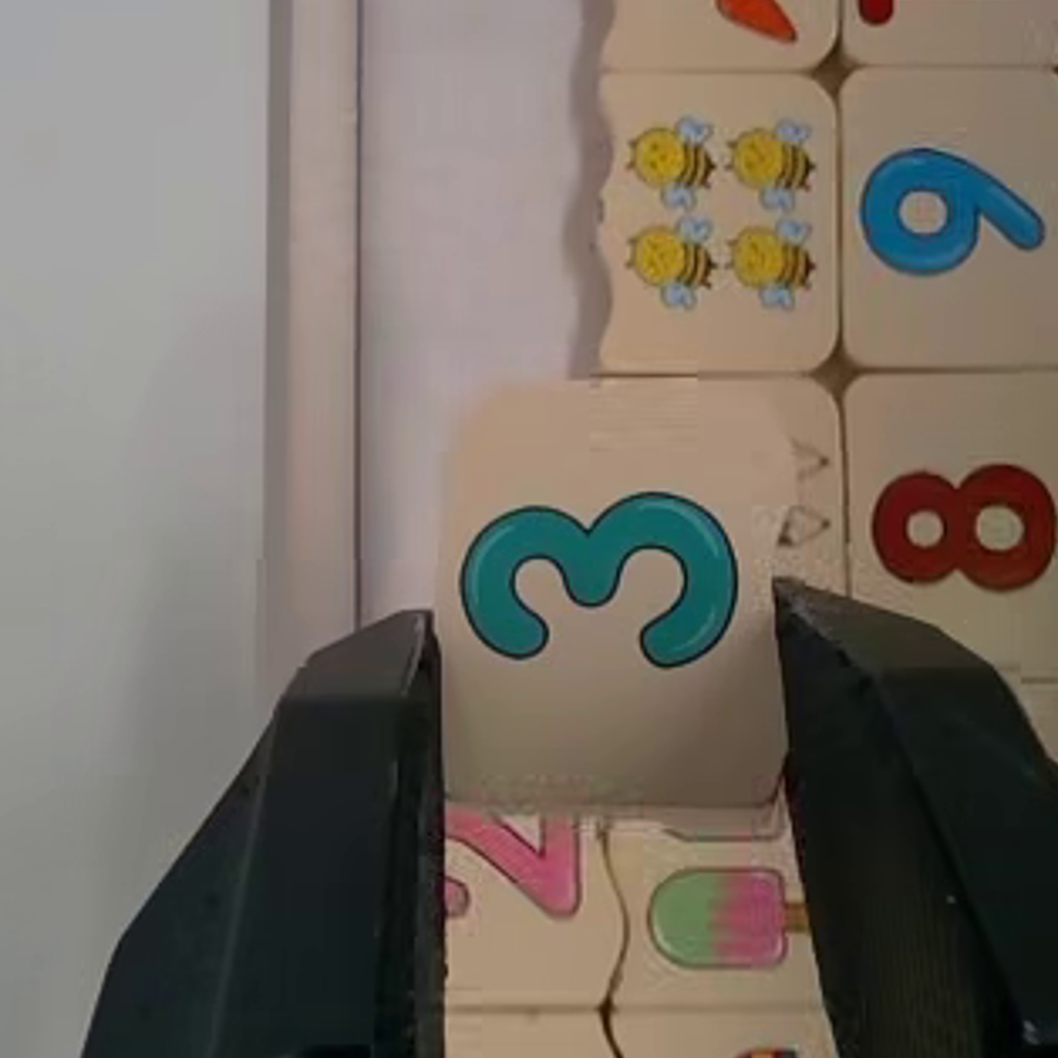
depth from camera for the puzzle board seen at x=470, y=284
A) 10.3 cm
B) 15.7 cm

B

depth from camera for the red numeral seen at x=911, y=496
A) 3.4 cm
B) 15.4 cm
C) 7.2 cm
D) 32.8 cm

B

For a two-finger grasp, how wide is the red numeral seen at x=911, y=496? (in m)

0.011 m.

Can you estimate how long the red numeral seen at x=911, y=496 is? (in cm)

2.1 cm.

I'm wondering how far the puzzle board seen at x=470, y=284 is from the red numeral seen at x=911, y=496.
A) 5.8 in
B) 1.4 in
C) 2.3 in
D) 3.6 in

C

